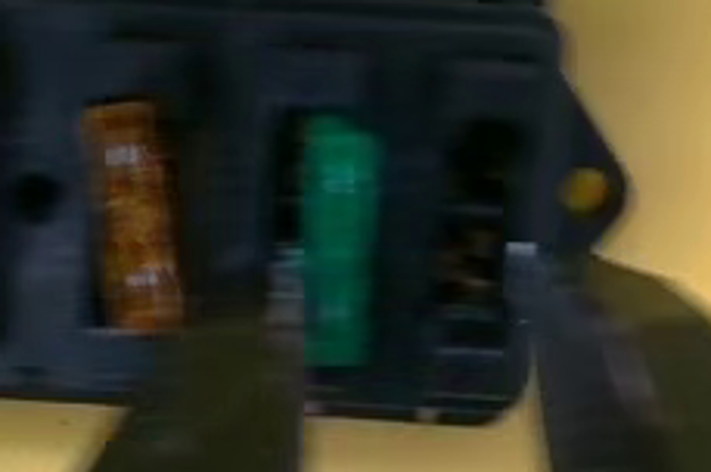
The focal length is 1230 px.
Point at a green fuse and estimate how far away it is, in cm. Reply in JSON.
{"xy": [343, 159], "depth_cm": 11.1}
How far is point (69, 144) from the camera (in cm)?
11.4
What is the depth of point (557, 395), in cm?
9.0
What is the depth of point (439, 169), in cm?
11.3
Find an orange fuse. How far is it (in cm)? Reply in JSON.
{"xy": [128, 159], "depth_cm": 11.2}
